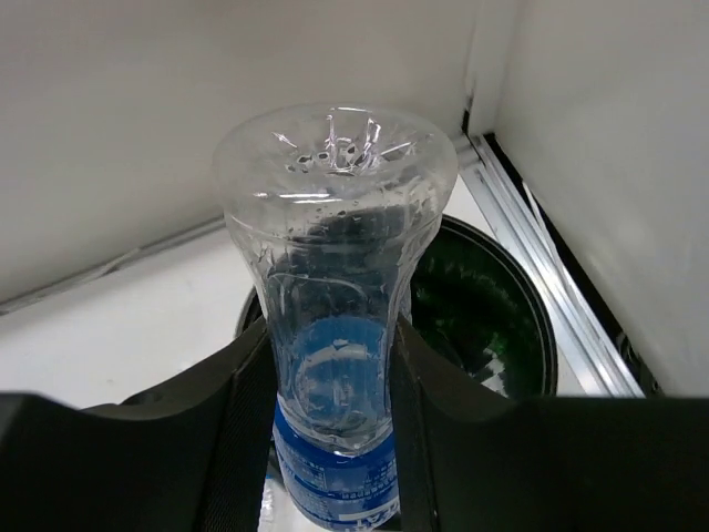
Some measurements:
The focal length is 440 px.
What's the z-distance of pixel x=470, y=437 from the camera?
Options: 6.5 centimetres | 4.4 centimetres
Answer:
4.4 centimetres
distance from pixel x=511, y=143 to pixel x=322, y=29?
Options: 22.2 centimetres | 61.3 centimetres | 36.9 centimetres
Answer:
36.9 centimetres
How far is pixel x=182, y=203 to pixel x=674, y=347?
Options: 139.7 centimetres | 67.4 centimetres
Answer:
67.4 centimetres
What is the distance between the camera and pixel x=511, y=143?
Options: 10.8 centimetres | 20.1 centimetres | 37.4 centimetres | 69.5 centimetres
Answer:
69.5 centimetres
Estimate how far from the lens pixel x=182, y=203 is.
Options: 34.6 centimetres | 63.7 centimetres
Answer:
63.7 centimetres
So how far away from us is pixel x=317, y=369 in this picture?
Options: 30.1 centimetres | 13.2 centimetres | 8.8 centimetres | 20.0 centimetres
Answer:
13.2 centimetres
